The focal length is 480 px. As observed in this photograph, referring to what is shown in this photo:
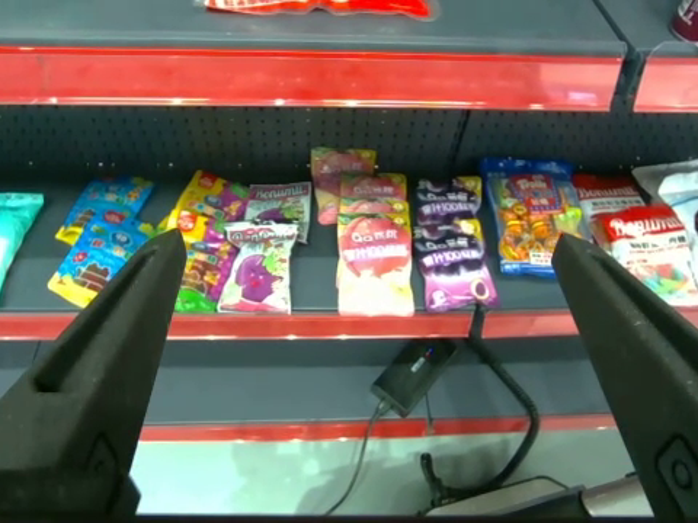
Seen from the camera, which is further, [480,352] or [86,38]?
[480,352]

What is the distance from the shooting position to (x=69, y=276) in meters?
0.679

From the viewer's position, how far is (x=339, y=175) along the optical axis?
2.696 ft

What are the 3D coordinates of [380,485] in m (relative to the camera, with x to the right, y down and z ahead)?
(0.068, 0.489, 1.019)

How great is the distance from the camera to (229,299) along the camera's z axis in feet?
2.235

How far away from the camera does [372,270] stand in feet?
2.328

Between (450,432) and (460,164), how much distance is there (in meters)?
0.575

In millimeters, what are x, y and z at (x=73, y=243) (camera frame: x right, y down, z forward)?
(-446, -29, 754)

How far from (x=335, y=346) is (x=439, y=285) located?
430 millimetres

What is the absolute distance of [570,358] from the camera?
1.099 meters

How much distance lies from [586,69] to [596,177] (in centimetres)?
56.8

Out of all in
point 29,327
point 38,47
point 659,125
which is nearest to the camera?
point 38,47

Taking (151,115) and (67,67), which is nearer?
(67,67)

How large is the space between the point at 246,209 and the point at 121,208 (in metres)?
0.195

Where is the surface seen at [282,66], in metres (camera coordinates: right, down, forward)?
(-0.050, -0.148, 0.361)

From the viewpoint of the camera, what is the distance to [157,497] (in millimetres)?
972

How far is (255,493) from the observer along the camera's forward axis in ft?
3.253

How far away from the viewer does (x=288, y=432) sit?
1000 mm

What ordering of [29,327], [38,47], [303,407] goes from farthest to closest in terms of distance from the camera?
[303,407] → [29,327] → [38,47]

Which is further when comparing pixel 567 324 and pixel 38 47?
pixel 567 324

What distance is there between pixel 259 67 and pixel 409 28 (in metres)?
0.122

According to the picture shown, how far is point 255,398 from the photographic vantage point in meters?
1.000

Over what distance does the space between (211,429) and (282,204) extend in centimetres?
51.9
